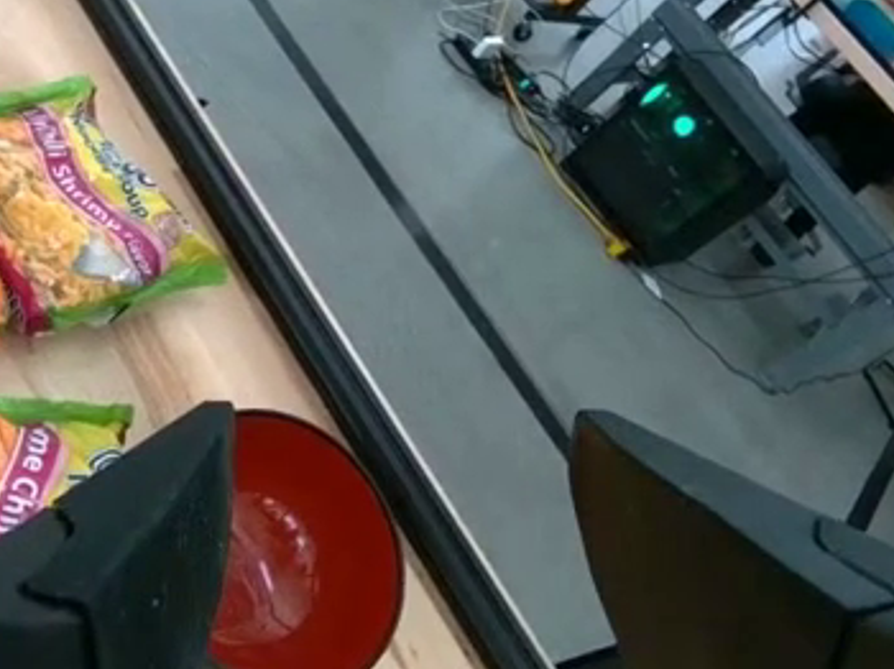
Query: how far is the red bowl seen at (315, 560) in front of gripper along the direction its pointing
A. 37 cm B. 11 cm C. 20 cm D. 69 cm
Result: C. 20 cm
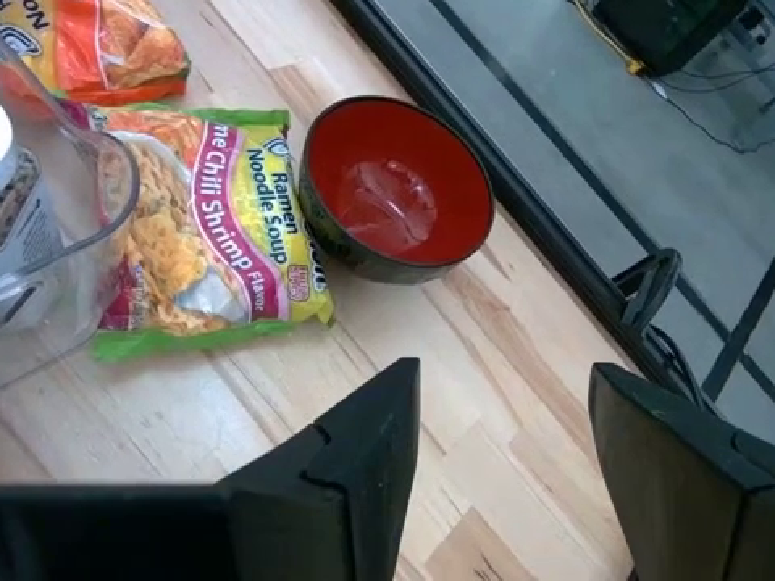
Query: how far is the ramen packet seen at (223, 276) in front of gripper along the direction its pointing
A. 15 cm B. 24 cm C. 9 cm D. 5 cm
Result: A. 15 cm
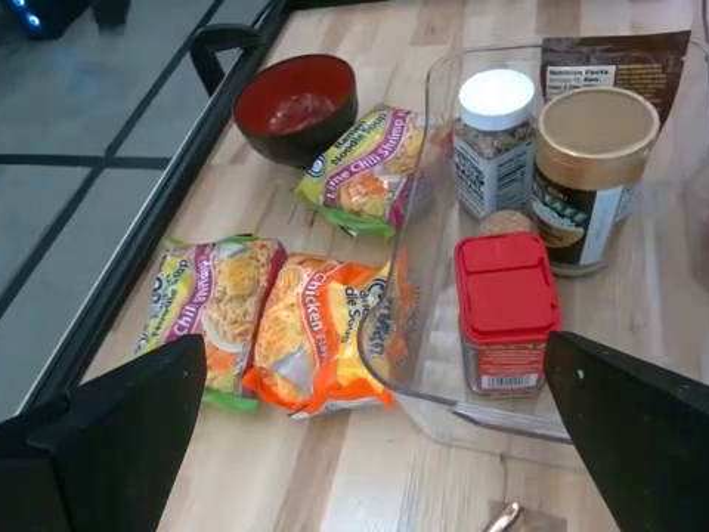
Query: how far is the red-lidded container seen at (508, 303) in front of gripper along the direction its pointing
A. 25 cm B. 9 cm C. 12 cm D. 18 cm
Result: C. 12 cm
